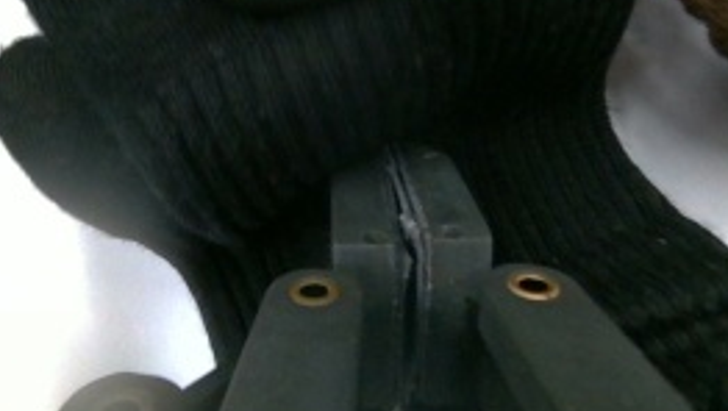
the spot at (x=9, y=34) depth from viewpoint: 0.16 meters.
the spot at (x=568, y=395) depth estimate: 0.05 meters.
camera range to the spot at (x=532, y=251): 0.09 meters.
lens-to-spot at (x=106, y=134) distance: 0.08 meters.
